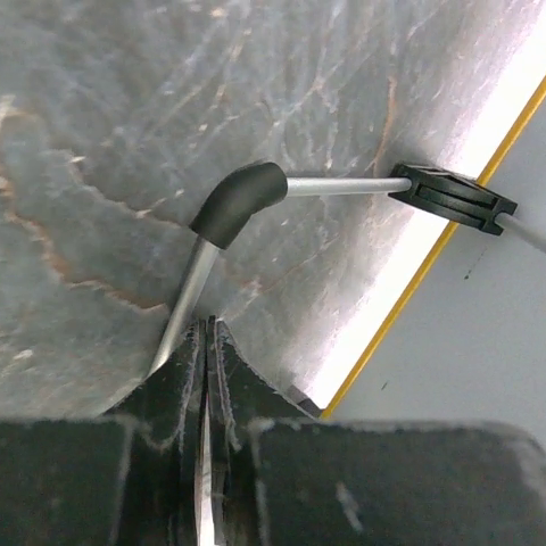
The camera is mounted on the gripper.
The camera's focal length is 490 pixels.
**Would the black rubber elbow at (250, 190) need a longer hook than the black clip to pull it in to the camera?**
no

**With depth measured from the camera, does `depth(the black clip) > depth(the black rubber elbow)` hold?**
yes

**If the black clip were nudged slightly to the left from the camera's view, would the black clip and the black rubber elbow end up further apart or closer together?**
closer together

**False or true: from the camera, it is false that the black clip is left of the black rubber elbow?**
true

